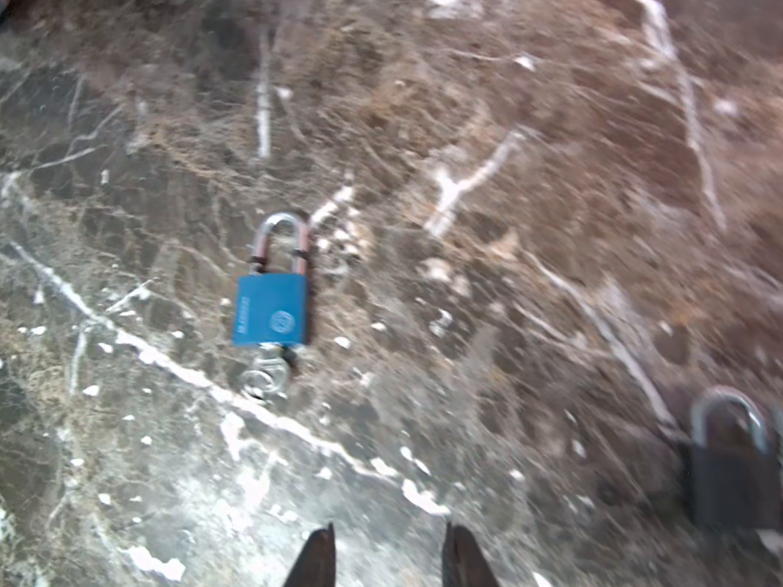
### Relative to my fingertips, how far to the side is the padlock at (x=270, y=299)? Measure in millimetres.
55 millimetres to the left

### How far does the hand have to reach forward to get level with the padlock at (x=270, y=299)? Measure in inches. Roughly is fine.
5 inches

